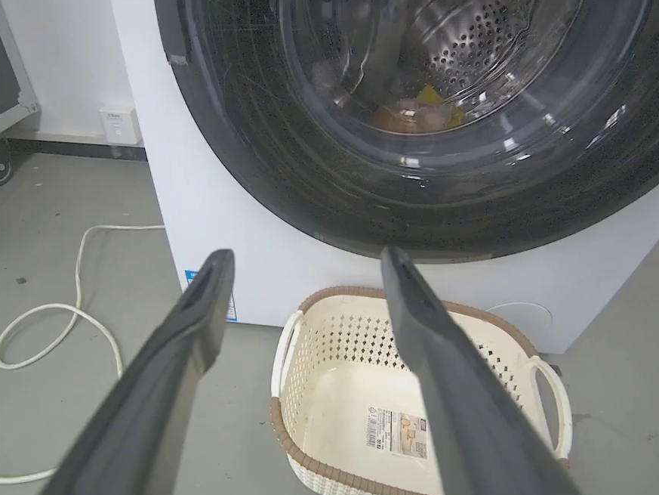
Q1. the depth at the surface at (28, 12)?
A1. about 815 millimetres

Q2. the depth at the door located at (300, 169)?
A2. about 387 millimetres

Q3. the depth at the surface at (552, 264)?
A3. about 479 millimetres

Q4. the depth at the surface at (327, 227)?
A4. about 418 millimetres

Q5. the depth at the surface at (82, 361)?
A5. about 575 millimetres

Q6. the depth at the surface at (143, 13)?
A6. about 313 millimetres

